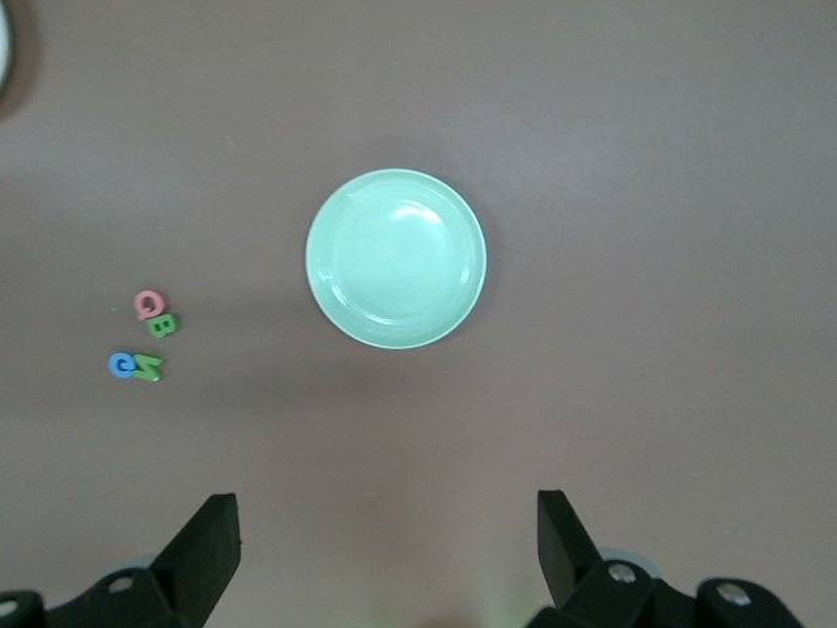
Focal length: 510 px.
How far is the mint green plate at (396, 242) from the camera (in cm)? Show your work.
Actual size: about 19.8 cm
Edge pixels: (396, 169), (396, 348)
Size in the image = 348 - 169 = 179 px
Distance from the camera = focal length * actual size / size in the image = 510 * 19.8 / 179 = 56.4 cm
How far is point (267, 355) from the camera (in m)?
0.608
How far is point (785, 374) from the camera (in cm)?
59.3
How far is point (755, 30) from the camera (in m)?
0.527
